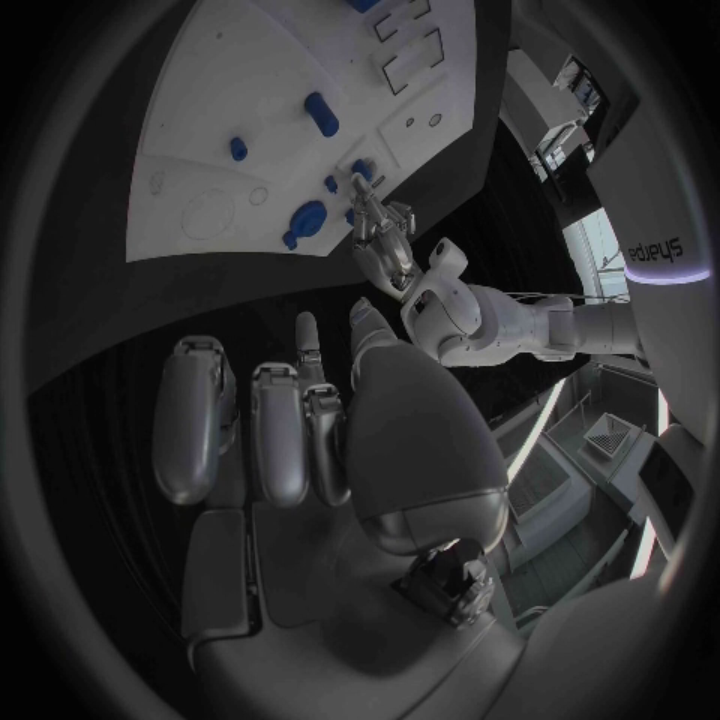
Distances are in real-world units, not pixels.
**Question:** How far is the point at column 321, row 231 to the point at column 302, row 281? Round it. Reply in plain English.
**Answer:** Close to 7 inches.

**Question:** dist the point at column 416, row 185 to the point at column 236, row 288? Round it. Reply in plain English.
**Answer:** Straight line: 16 inches.

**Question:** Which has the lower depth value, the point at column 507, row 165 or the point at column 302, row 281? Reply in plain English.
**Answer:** The point at column 302, row 281 is closer to the camera.

